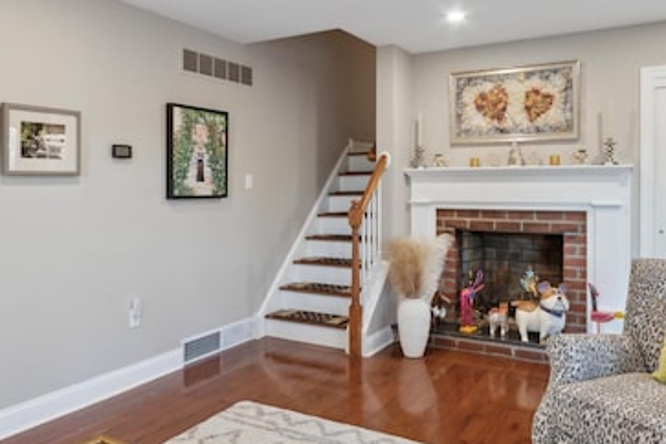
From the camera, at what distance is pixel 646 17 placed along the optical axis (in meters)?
3.49

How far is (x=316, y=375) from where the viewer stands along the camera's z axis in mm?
3675

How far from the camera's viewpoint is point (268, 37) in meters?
4.13

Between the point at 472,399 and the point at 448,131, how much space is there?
2.19 metres

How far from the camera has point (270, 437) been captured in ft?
9.03

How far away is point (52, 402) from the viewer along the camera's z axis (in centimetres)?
312

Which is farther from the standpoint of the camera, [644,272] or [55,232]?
[55,232]

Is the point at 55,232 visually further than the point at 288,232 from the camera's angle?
No

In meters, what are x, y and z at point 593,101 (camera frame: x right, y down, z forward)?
(1.92, -0.89, 3.89)

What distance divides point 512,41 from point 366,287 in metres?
2.22

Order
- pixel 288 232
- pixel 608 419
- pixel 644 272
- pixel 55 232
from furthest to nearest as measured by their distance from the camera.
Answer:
pixel 288 232 > pixel 55 232 > pixel 644 272 > pixel 608 419

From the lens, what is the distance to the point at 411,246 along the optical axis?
3962mm

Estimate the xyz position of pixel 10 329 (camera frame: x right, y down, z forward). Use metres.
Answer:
(-1.63, 0.54, 2.94)

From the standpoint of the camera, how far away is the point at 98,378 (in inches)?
133

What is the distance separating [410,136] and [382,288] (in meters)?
1.29

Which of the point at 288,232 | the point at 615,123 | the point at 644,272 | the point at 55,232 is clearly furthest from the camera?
the point at 288,232

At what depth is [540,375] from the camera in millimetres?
3606

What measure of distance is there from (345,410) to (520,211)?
202 cm

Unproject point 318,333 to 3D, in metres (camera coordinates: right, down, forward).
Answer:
(-0.10, 0.85, 4.34)

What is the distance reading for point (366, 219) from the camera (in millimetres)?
4351

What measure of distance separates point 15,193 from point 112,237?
0.64 m

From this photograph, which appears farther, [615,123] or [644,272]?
[615,123]

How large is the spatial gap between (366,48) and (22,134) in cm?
399
